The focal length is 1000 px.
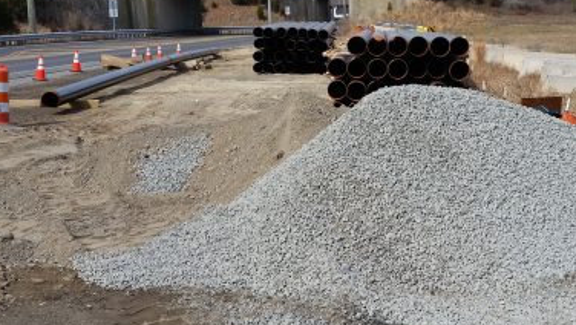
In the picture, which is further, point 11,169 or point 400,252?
point 11,169

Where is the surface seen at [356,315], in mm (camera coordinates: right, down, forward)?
(439, 973, 6480)

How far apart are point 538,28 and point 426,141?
49.8 m

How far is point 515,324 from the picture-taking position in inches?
240

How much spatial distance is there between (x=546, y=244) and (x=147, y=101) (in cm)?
1355

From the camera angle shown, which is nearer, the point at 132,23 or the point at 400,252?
the point at 400,252

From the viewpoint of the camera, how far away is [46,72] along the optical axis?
97.0 feet

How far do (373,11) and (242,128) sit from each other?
57.9 metres

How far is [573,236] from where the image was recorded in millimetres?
7279

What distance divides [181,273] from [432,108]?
9.54 ft

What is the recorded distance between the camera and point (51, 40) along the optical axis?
178ft

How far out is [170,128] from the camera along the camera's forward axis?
47.5 ft

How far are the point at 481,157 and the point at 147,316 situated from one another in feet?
10.3

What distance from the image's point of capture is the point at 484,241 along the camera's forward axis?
7252mm

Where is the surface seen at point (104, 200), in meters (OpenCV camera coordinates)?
(-1.84, 0.37, 10.38)

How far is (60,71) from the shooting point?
30.1 metres

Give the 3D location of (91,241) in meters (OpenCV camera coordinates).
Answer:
(-1.63, 0.65, 8.62)

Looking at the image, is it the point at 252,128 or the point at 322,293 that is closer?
the point at 322,293

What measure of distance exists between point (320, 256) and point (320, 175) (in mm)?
1016

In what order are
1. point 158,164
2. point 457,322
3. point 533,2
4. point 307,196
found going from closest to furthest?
point 457,322 < point 307,196 < point 158,164 < point 533,2

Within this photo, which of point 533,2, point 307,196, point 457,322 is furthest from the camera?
point 533,2

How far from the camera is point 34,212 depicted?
9.78m

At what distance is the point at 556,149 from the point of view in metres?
8.48
